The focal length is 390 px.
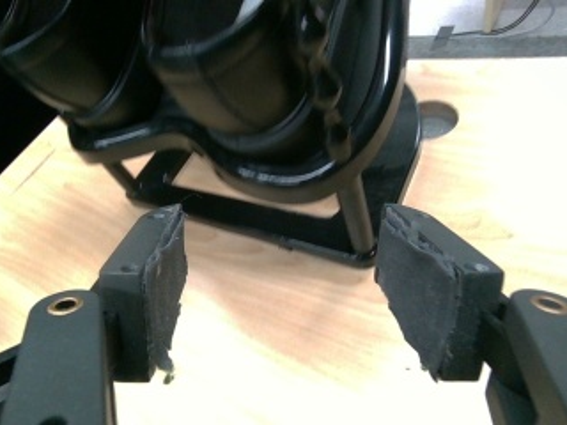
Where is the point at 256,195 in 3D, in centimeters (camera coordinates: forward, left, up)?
(22.2, 1.6, 1.0)

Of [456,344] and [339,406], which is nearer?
[456,344]

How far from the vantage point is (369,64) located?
7.94 inches

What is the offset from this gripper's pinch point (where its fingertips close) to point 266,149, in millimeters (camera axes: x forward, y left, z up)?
(88, 8, 39)

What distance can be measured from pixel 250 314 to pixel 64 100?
0.20m

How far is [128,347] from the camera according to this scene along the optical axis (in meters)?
0.07

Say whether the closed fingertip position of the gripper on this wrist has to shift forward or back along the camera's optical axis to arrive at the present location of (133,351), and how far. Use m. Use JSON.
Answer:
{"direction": "back", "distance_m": 0.042}

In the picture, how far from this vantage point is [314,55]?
157 mm

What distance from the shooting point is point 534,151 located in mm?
297

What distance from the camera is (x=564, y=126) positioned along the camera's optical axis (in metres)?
0.30

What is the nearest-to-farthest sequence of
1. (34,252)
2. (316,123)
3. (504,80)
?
1. (316,123)
2. (504,80)
3. (34,252)

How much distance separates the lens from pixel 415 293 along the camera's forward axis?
0.280 ft

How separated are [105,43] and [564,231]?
31.6 cm

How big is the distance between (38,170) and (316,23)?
503mm

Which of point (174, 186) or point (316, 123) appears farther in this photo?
point (174, 186)

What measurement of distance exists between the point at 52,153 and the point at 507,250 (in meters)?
0.55

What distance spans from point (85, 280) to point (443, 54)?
153.3 cm

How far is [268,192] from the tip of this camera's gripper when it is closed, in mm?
105

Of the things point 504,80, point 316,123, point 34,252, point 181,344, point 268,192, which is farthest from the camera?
point 34,252

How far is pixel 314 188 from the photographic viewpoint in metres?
0.21

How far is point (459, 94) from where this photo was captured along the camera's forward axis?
0.35 m

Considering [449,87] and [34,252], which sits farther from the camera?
[34,252]

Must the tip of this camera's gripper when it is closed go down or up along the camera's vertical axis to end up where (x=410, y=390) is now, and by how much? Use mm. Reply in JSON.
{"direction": "down", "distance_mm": 96}

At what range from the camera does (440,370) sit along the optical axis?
0.256ft

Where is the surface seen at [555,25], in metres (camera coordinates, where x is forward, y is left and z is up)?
(1.397, -0.927, 0.642)

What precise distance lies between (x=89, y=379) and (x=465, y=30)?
1791 mm

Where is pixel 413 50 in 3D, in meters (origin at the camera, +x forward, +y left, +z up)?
(1.565, -0.510, 0.642)
